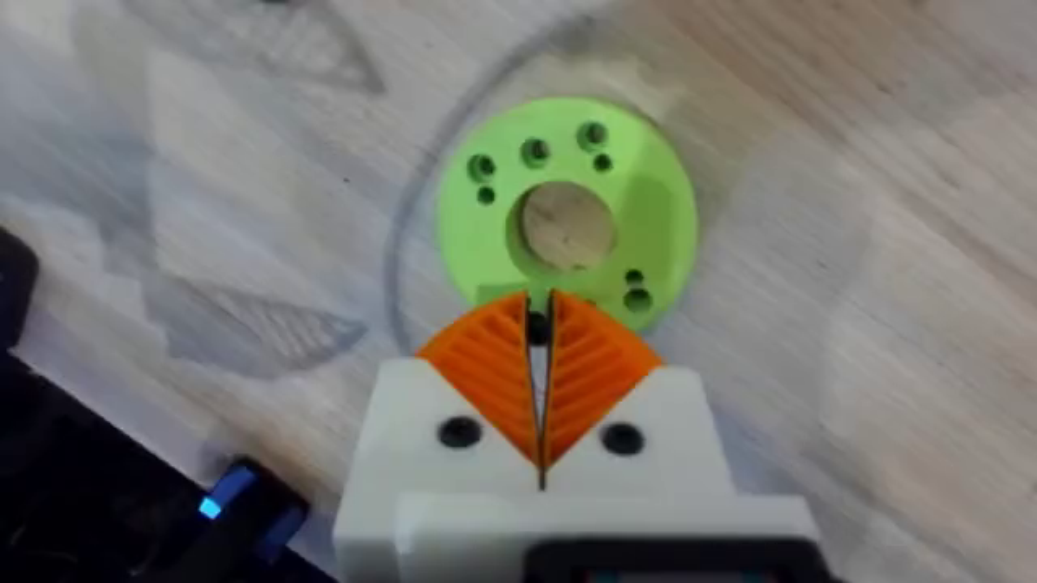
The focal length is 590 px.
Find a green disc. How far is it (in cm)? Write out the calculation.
Pixel: (577, 140)
Opposite edges: (442, 187), (695, 226)
Size in pixels = √((695 - 442)² + (226 - 187)²) = 256 px
Physical size ≈ 8.5 cm
Distance = focal length × physical size / size in pixels = 590 × 8.5 / 256 = 19.6 cm
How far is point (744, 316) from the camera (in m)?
0.218
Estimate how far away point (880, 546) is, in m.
0.241
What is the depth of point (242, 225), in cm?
24.9
